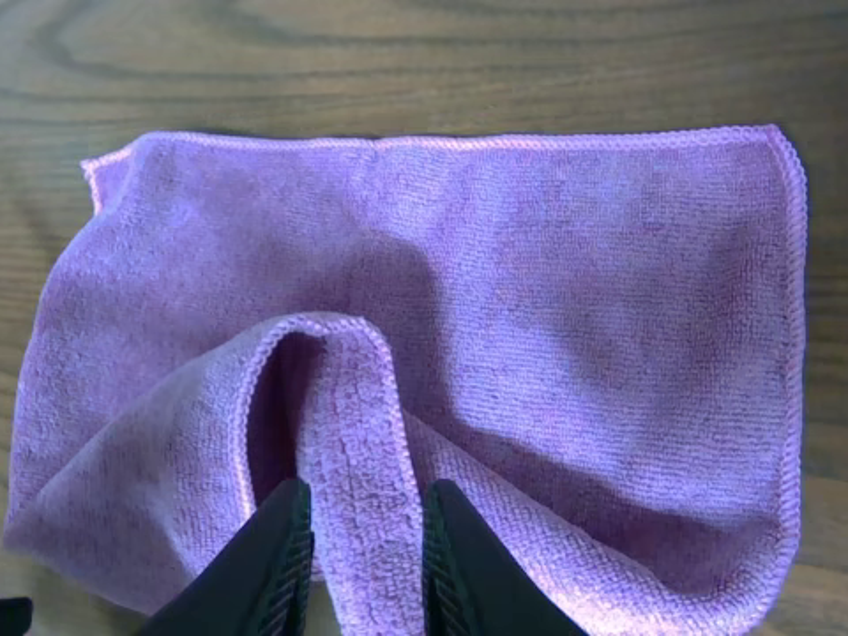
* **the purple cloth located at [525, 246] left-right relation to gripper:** Right.
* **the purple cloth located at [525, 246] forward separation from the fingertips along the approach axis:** 0.120 m.
